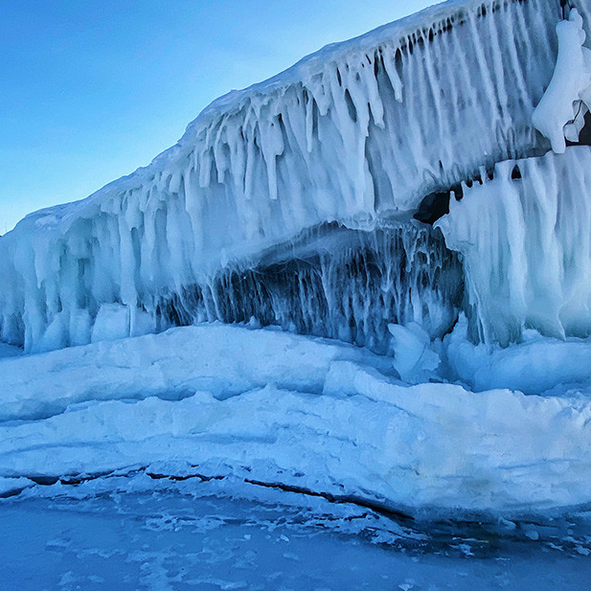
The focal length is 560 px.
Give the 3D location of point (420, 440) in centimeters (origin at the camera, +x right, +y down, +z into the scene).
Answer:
(96, 109, 418)

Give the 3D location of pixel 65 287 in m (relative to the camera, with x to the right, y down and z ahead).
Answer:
(-3.00, -0.10, 7.62)

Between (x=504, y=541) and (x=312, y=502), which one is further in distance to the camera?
(x=312, y=502)

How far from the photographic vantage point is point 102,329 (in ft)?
22.9

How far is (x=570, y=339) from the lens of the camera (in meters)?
4.69

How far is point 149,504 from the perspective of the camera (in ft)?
16.9

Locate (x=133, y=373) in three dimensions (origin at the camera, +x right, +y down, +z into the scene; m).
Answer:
(-1.74, 0.84, 6.23)

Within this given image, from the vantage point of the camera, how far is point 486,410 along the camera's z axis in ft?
13.6

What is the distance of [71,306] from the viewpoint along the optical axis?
296 inches

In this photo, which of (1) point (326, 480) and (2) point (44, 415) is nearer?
(1) point (326, 480)

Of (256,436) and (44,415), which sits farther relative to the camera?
(44,415)

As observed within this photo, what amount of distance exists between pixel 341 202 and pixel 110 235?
10.4 ft

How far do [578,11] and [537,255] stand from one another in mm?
2127

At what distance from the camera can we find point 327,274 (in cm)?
633

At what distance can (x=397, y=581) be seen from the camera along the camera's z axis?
3.51 meters

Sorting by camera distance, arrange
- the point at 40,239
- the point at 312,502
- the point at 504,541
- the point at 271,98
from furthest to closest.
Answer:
the point at 40,239 > the point at 271,98 > the point at 312,502 > the point at 504,541

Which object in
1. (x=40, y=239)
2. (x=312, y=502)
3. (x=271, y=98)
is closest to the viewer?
(x=312, y=502)

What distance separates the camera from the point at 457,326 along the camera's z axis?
18.3ft

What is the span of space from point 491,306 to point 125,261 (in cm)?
439

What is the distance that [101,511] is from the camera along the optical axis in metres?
5.11

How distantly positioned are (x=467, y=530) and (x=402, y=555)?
0.63 metres

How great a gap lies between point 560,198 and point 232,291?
3.69m

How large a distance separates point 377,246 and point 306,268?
879 millimetres
